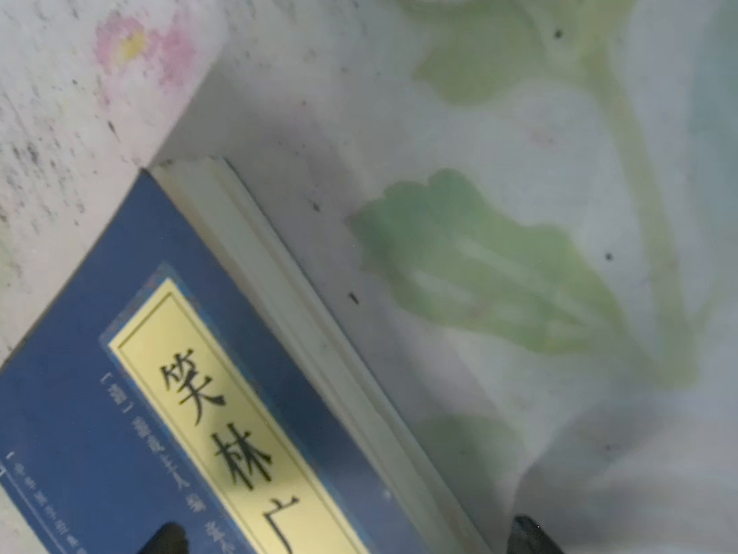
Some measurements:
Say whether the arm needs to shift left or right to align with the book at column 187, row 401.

Easy: left.

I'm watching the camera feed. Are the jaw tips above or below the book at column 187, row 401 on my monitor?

The jaw tips appear below the book at column 187, row 401 in the frame.

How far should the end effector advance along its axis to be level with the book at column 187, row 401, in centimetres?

That'd be 1.4 cm.

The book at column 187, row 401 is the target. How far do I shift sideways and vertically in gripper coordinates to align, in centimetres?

Go 3.1 cm left and 2.4 cm up.

